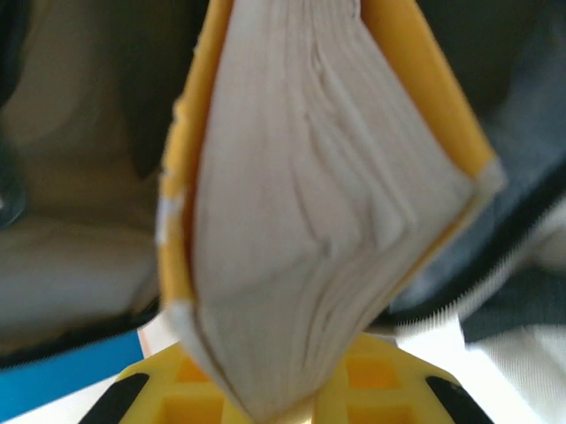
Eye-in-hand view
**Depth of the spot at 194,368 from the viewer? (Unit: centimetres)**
6.5

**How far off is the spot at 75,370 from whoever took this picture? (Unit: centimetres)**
65.4

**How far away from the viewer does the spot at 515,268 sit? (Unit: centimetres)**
16.5

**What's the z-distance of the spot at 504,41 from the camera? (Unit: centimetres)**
15.1

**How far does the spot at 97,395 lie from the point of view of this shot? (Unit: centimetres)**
66.8

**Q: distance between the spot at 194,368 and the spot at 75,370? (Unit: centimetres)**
75.0

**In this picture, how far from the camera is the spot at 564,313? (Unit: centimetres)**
15.3

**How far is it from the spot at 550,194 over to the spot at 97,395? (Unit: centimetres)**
79.3

